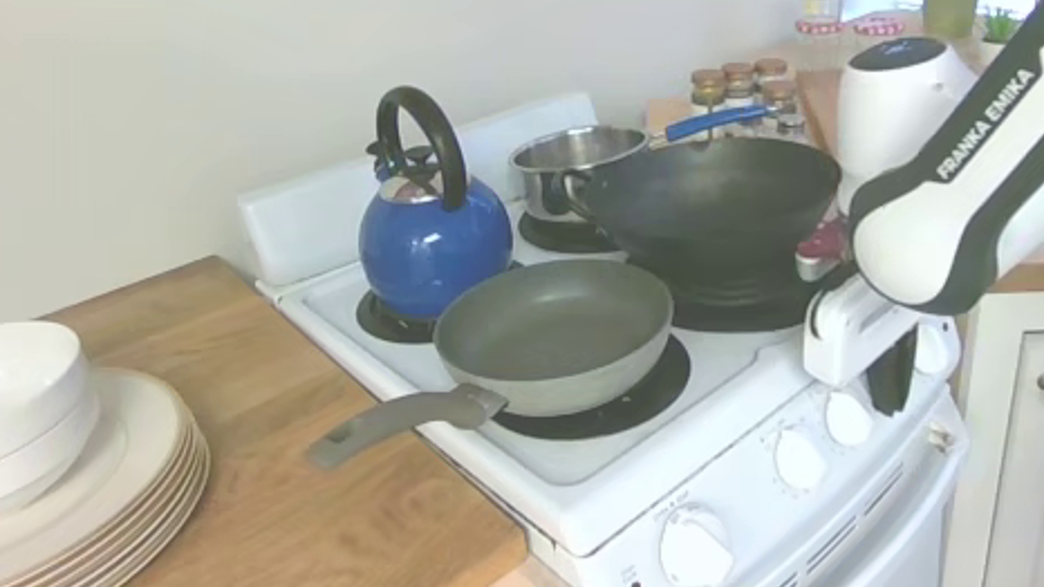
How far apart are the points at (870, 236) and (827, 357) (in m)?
0.167
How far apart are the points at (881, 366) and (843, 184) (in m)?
0.181
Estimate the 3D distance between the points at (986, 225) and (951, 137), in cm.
5.4
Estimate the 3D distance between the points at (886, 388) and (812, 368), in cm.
11.6
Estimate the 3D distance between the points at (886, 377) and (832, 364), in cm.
11.2
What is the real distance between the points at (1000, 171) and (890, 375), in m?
0.330
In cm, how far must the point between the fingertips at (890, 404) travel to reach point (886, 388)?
3.6
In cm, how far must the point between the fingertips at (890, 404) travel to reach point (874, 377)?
4.3
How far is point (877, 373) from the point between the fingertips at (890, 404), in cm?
5.1
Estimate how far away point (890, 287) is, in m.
0.555
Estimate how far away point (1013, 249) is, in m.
0.536
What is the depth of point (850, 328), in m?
0.675
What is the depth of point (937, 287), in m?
0.531
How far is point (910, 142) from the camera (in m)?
0.622
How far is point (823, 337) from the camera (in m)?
0.680
